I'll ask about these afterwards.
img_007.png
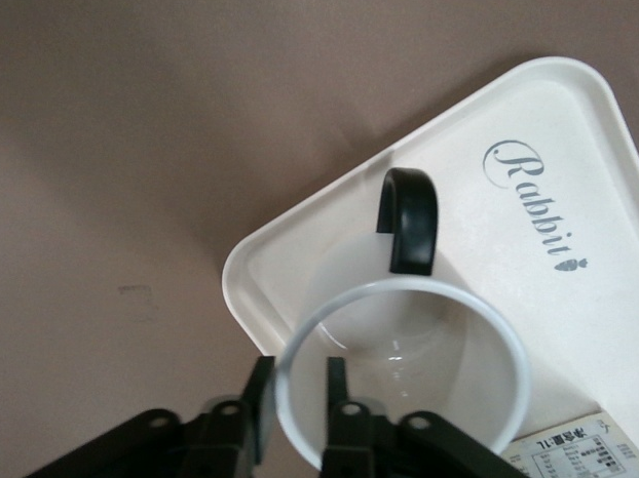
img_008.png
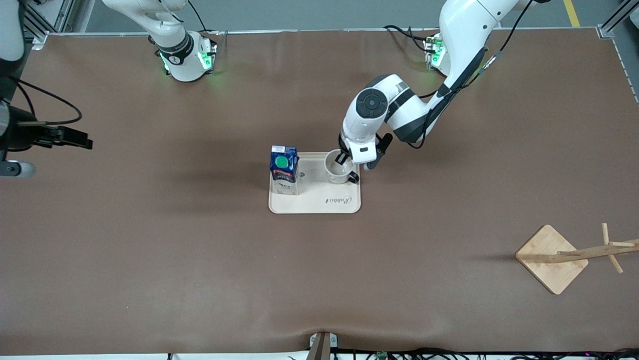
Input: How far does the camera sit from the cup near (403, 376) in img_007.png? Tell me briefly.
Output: 20.0 centimeters from the camera.
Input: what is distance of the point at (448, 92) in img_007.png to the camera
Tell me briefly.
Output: About 19.8 centimeters from the camera.
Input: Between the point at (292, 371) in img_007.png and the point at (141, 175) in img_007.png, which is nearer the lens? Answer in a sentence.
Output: The nearer one is the point at (292, 371) in img_007.png.
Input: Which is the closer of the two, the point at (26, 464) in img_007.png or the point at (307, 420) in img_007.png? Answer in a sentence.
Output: The point at (307, 420) in img_007.png is closest.
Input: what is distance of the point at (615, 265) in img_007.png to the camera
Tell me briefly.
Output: Depth: 21.5 centimeters.
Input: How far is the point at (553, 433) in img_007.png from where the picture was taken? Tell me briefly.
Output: Maybe 24.1 centimeters.
